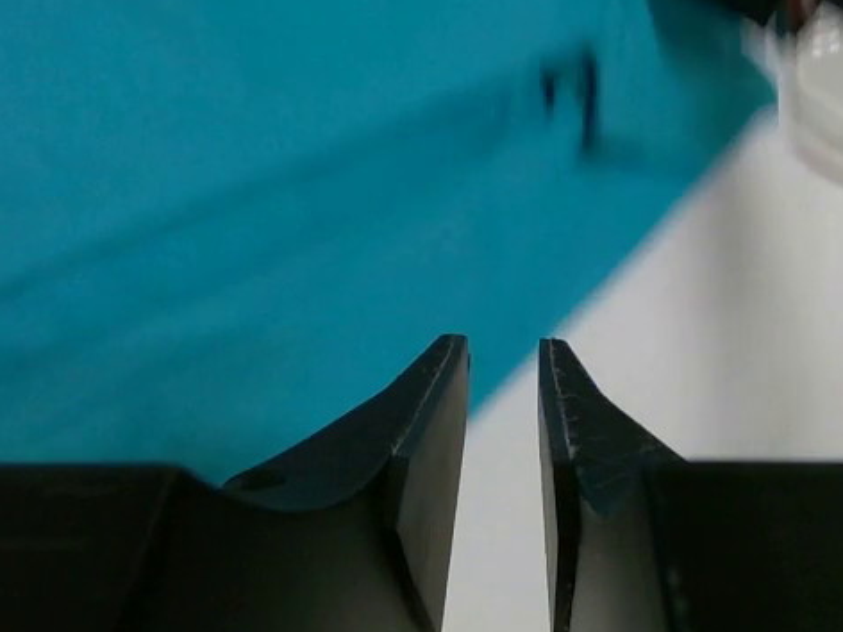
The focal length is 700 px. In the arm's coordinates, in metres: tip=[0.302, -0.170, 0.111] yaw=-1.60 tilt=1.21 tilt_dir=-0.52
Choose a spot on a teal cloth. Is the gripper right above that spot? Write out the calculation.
Teal cloth: at (272, 161)
Spot straight below the gripper: (258, 346)
Offset right in the picture: about 0.001 m
Offset up in the picture: about 0.056 m
Picture right, in the arm's axes = (cos(yaw), sin(yaw)) = (cos(-1.60), sin(-1.60)) = (-0.029, -1.000)
Picture up, in the arm's axes = (-sin(yaw), cos(yaw)) = (1.000, -0.029)
Move = offset right * picture right + offset up * picture up = 0.001 * (-0.029, -1.000) + 0.056 * (1.000, -0.029) = (0.056, -0.003) m
Target = tip + move = (0.302, -0.170) + (0.056, -0.003) = (0.358, -0.173) m
Length of the move = sqrt(0.056^2 + (-0.003)^2) = 0.056 m
Lined up (within 0.02 m)? 0.056 >= 0.02, so no
